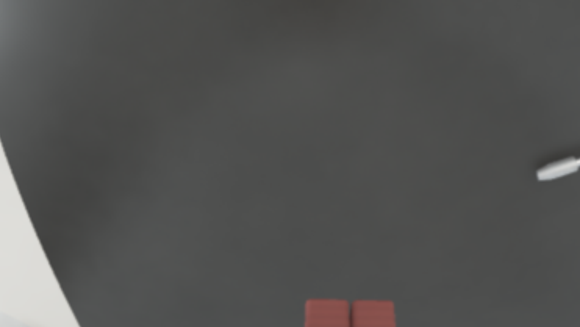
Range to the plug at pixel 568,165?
The plug at pixel 568,165 sits about 19.9 centimeters away.
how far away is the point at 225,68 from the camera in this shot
The point at 225,68 sits about 18.1 centimeters away.
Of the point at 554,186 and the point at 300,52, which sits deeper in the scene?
The point at 554,186 sits farther back.
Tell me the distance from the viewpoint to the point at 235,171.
Around 21.5 centimeters.
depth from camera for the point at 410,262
25.5 centimeters, roughly.
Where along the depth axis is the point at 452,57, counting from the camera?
It's about 17.5 centimeters away.
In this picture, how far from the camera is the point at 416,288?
That's 27.1 centimeters.
